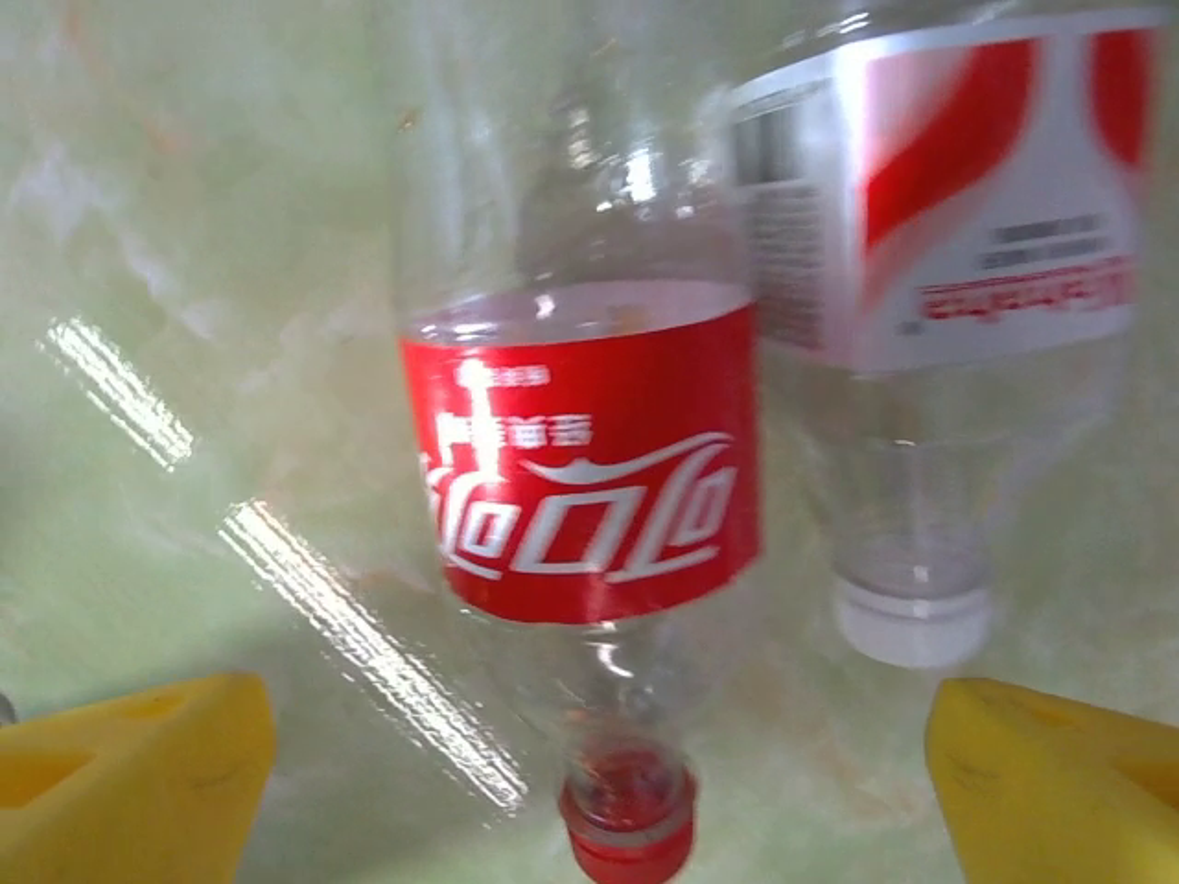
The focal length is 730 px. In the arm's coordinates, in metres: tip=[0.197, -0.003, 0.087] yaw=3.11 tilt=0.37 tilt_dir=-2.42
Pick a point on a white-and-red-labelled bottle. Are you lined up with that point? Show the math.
White-and-red-labelled bottle: pixel (958, 205)
Spot straight below the gripper: (564, 599)
Offset right in the image ≈ 0.059 m
Offset up in the image ≈ 0.060 m
Image right, in the arm's axes = (cos(yaw), sin(yaw)) = (cos(3.11), sin(3.11)) = (-1.000, 0.032)
Image up, in the arm's axes = (-sin(yaw), cos(yaw)) = (-0.032, -1.000)
Move = offset right * image right + offset up * image up = 0.059 * (-1.000, 0.032) + 0.060 * (-0.032, -1.000) = (-0.061, -0.058) m
Target = tip + move = (0.197, -0.003) + (-0.061, -0.058) = (0.136, -0.061) m
Distance to move = sqrt((-0.061)^2 + (-0.058)^2) = 0.084 m
Lined up (within 0.02 m)? 0.084 >= 0.02, so no
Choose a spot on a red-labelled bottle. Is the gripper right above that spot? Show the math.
Red-labelled bottle: pixel (581, 463)
Spot straight below the gripper: (564, 599)
Offset right in the image ≈ 0.001 m
Offset up in the image ≈ 0.022 m
Image right, in the arm's axes = (cos(yaw), sin(yaw)) = (cos(3.11), sin(3.11)) = (-1.000, 0.032)
Image up, in the arm's axes = (-sin(yaw), cos(yaw)) = (-0.032, -1.000)
Move = offset right * image right + offset up * image up = 0.001 * (-1.000, 0.032) + 0.022 * (-0.032, -1.000) = (-0.002, -0.022) m
Target = tip + move = (0.197, -0.003) + (-0.002, -0.022) = (0.195, -0.025) m
Distance to move = sqrt((-0.002)^2 + (-0.022)^2) = 0.022 m
Lined up (within 0.02 m)? 0.022 >= 0.02, so no
